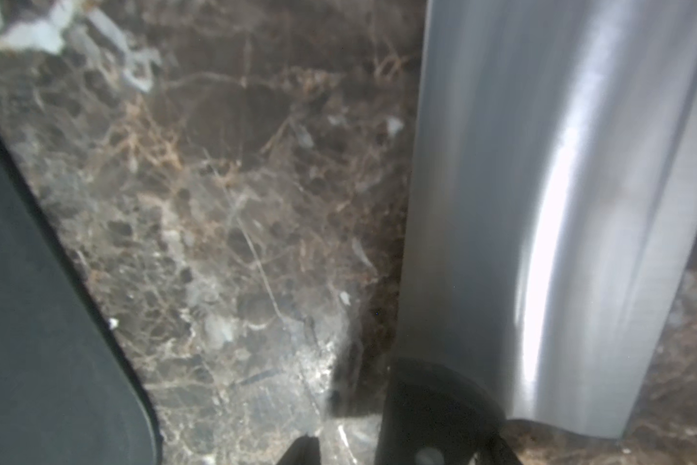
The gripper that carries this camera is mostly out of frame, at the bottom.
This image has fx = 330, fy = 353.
the board at 8,319 vertical misalignment, end effector frame: Up: 2.7 cm.
end effector lateral offset to the board at 8,319: Left: 12.1 cm.
forward TCP travel left to the board at 8,319: 2.0 cm.
